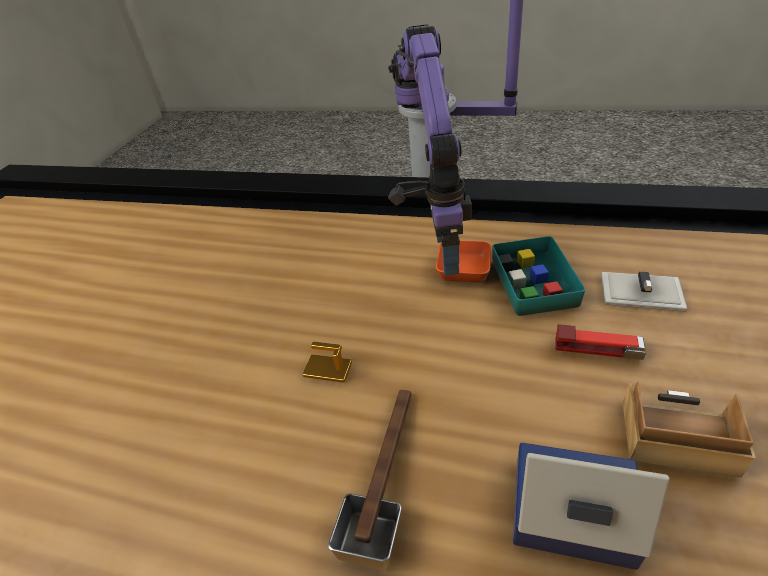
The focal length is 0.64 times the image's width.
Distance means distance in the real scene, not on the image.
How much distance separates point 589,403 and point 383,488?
0.356m

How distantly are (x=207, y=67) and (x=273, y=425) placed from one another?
399.6cm

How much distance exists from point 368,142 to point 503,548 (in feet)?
10.488

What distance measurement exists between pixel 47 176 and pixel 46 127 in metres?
2.191

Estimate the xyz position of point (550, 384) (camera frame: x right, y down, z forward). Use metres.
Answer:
(0.275, 0.160, 0.826)

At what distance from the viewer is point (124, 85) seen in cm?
387.7

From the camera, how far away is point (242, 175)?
142.9 cm

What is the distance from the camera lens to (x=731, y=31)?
3.055 meters

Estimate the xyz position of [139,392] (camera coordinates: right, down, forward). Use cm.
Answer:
(-44.2, 18.9, 90.2)

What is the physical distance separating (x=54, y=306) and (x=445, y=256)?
0.878 m

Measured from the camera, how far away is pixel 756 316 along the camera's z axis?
2.924ft

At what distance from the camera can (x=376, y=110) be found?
3939 millimetres

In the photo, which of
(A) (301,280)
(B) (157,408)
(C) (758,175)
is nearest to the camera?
(B) (157,408)

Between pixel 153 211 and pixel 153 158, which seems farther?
pixel 153 158

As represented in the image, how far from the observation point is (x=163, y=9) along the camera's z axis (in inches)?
150.06

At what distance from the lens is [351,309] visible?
1011 mm

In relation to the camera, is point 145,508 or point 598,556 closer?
point 598,556

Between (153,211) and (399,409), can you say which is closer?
(399,409)

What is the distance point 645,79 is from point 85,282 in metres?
3.552

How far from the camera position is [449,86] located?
3680 millimetres

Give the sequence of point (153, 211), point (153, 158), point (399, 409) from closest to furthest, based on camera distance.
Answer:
1. point (399, 409)
2. point (153, 211)
3. point (153, 158)

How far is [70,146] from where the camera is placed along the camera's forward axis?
136.20 inches

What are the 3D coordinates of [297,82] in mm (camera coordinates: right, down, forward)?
(-683, -1622, 3942)
